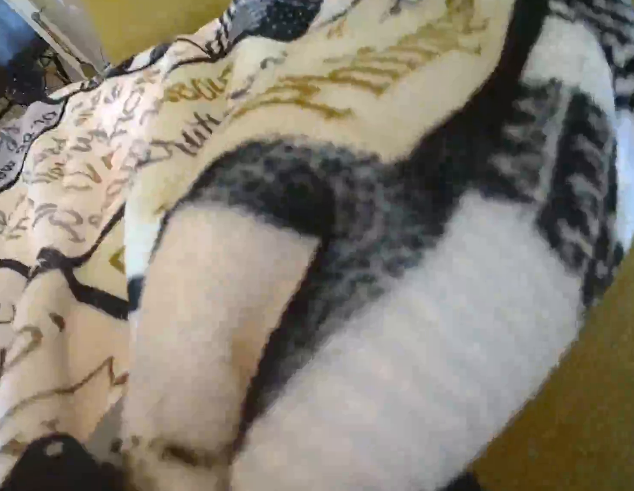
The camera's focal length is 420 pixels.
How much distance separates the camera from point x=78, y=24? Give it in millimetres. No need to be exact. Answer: 3134 mm
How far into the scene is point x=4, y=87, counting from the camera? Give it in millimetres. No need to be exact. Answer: 3492 mm
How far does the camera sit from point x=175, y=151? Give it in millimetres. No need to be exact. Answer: 224 mm
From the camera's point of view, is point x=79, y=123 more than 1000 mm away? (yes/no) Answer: no
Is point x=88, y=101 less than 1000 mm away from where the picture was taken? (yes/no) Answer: yes
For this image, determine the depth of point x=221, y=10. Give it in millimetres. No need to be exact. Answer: 538 mm
